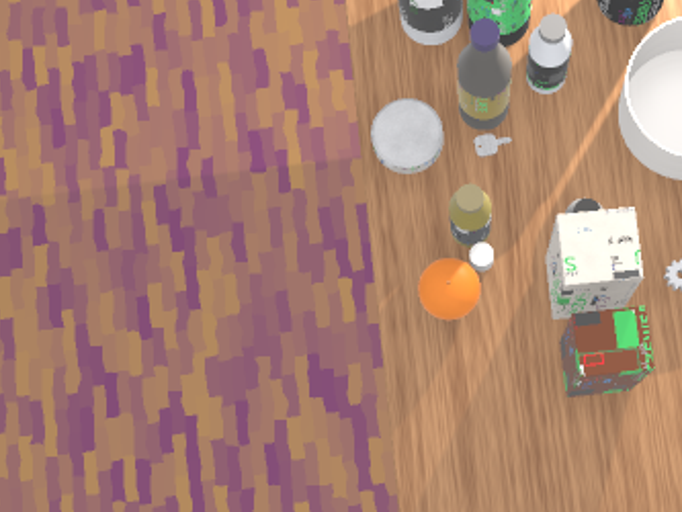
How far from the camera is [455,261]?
1.431m

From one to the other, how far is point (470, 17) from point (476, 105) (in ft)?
0.443

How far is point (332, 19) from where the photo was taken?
2.375 m

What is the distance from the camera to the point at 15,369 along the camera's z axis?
7.527 ft

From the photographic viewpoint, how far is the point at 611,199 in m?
1.481

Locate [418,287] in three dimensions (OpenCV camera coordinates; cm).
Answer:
(8.9, 3.6, 144.1)

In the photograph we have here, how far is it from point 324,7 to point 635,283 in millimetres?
1254

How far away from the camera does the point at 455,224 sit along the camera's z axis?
4.603 ft

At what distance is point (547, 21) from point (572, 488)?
0.524 metres

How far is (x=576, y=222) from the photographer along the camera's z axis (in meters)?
1.267

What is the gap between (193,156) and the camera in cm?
234.6

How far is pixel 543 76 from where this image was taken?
146.2 centimetres

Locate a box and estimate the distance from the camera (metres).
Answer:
(592, 261), 1.257 metres

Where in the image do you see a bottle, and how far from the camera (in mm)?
(470,216), 1372 mm

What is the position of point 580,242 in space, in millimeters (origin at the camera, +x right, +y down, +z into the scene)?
(242, -14, 1262)
